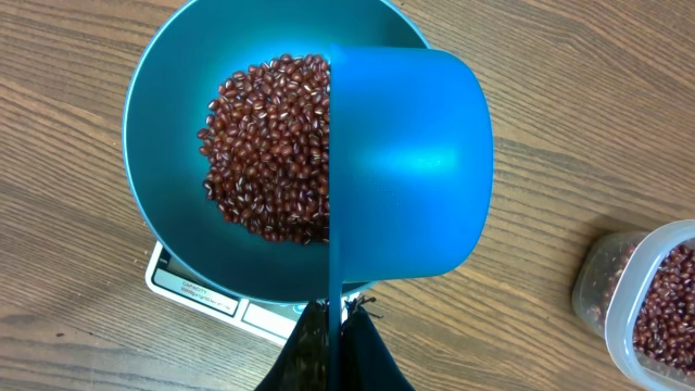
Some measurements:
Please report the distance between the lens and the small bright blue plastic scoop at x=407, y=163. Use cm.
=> approximately 9.2 cm
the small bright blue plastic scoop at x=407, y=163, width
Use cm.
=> approximately 4.4 cm
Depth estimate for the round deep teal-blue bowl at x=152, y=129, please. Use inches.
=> approximately 7.3 in
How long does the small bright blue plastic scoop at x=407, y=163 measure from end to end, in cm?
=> approximately 6.8 cm
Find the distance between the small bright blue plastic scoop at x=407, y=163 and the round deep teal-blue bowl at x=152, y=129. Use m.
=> approximately 0.154 m
